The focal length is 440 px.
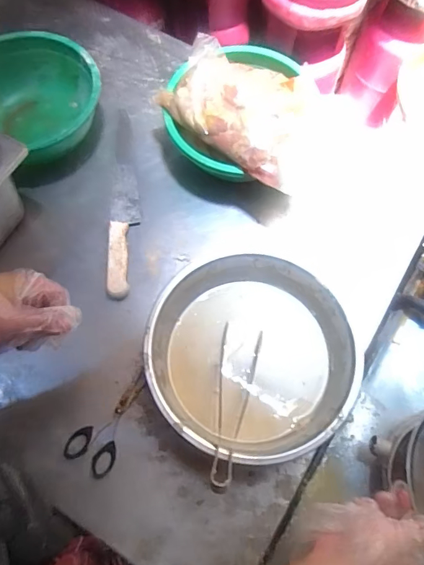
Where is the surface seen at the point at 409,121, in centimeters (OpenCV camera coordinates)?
(64.7, -52.7, 142.8)

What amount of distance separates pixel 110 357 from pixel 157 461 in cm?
16.7

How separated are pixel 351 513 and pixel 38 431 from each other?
1.411ft

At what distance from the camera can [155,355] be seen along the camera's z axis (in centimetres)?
58.0

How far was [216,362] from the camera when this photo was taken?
0.62m

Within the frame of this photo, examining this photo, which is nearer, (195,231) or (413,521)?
(413,521)

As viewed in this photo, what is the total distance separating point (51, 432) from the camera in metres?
0.62

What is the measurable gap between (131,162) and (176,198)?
116 mm

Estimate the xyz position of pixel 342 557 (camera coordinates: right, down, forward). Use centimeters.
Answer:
(12.1, 25.5, 40.4)

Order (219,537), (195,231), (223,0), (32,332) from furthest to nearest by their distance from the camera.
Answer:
(223,0) > (195,231) > (219,537) > (32,332)

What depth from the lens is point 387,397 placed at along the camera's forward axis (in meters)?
0.65

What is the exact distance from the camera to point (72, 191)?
0.78m

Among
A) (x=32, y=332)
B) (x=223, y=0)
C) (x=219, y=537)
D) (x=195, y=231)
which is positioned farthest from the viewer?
(x=223, y=0)

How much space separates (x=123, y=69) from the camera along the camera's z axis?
0.91 meters

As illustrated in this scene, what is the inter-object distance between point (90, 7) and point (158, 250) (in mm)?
663

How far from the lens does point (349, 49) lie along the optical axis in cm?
166.1

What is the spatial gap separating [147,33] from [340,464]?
0.92 m

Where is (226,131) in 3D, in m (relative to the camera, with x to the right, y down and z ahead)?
(0.022, -0.232, 0.670)

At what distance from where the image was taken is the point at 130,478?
60.4cm

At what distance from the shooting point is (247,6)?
1.48 m

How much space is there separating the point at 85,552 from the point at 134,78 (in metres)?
0.82

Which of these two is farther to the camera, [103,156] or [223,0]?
[223,0]

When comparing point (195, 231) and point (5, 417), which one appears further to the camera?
point (195, 231)
